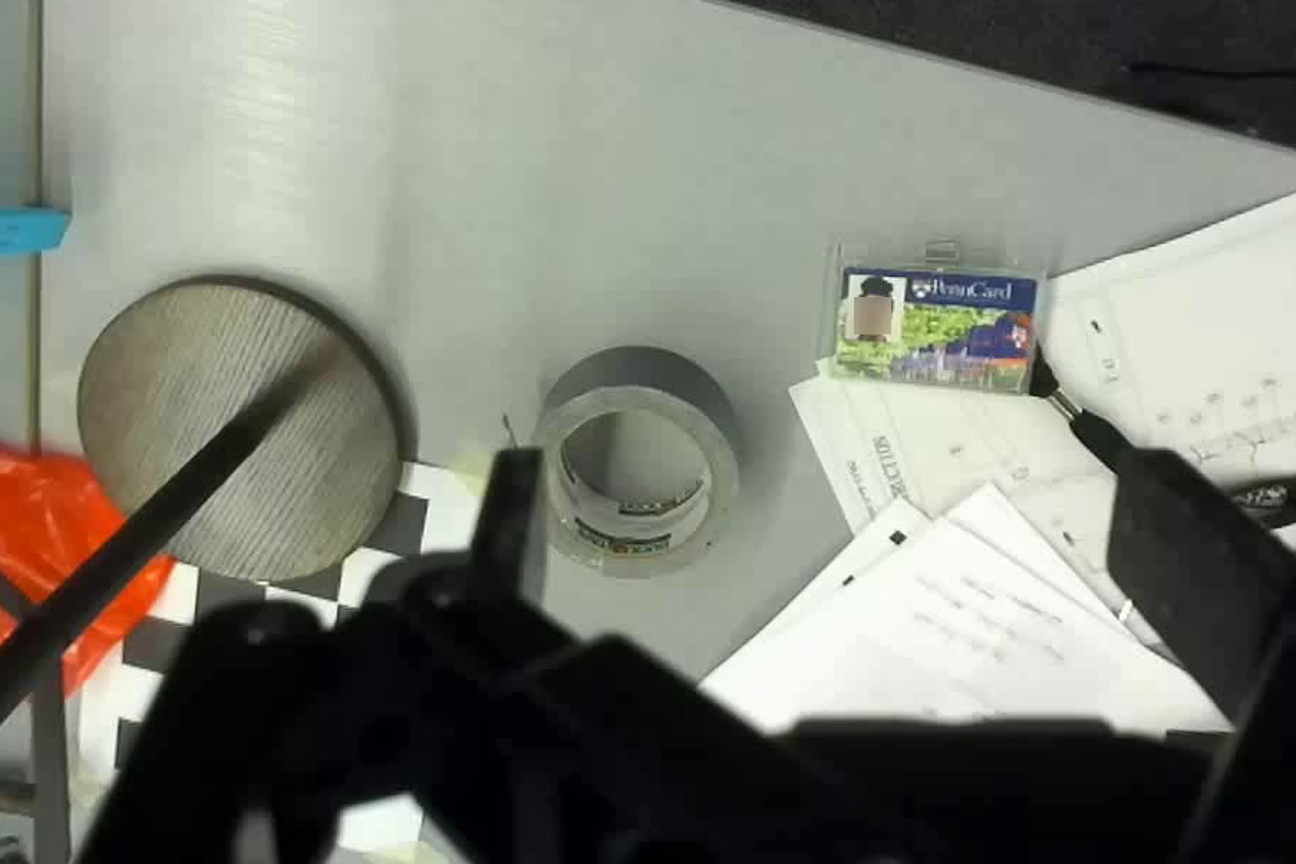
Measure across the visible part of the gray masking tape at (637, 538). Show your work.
Physical size: about 11.1 cm
Edges: (622, 348), (657, 573)
Size in pixels = sqrt((657 - 622)^2 + (573 - 348)^2) = 228 px
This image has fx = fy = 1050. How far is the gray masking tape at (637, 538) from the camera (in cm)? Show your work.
Distance from the camera = focal length * physical size / size in pixels = 1050 * 11.1 / 228 = 51.1 cm
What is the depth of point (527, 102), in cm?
48.5
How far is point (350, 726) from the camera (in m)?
0.112
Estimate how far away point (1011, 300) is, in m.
0.488
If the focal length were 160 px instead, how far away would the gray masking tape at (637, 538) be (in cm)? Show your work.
Distance from the camera = focal length * physical size / size in pixels = 160 * 11.1 / 228 = 7.8 cm
